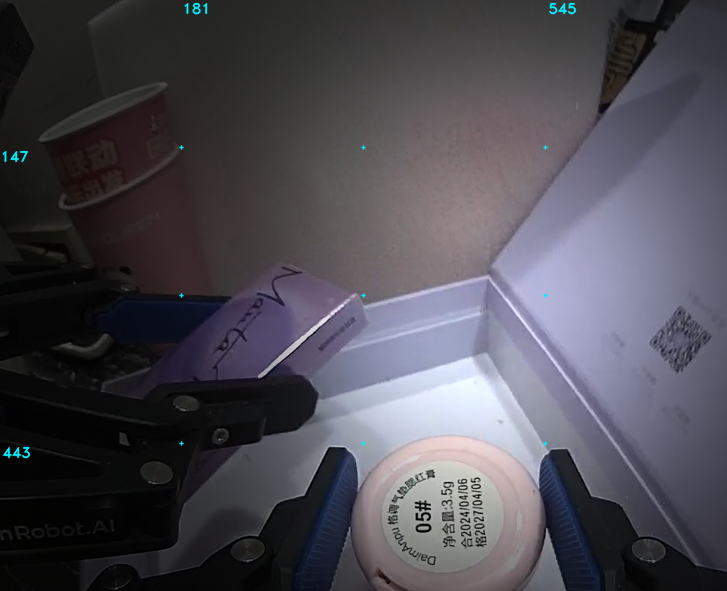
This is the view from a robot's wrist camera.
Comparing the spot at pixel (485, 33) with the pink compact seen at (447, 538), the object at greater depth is the spot at pixel (485, 33).
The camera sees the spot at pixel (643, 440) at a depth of 0.140 m.
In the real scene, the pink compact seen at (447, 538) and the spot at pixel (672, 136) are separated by 0.183 m, point to point.
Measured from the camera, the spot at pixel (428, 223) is 0.250 m away.
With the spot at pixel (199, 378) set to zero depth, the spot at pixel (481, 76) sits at 0.048 m.
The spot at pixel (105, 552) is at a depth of 0.075 m.
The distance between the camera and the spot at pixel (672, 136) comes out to 0.162 m.
